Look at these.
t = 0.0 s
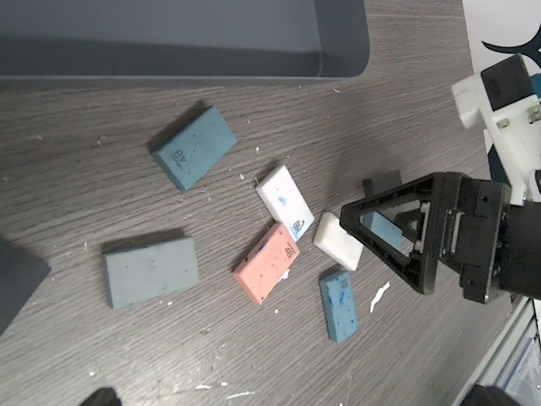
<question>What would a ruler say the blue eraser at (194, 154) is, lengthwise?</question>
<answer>roughly 46mm</answer>
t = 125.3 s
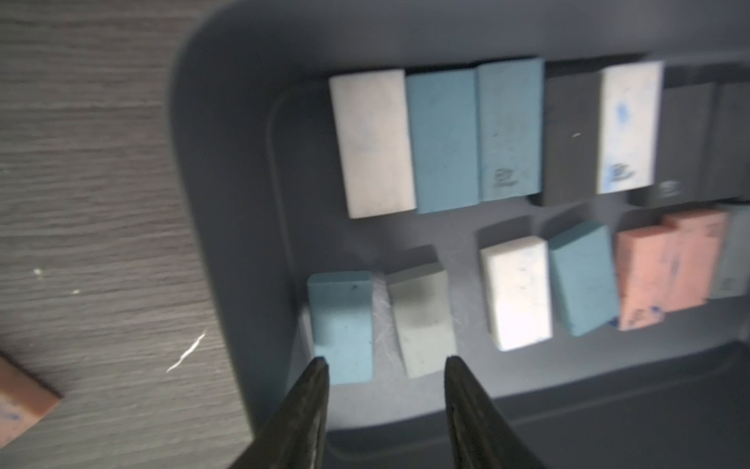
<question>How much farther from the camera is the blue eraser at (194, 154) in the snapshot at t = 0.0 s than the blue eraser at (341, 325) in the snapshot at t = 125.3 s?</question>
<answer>99mm</answer>
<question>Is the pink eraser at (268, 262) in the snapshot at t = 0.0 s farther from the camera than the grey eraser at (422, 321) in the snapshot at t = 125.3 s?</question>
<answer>yes</answer>
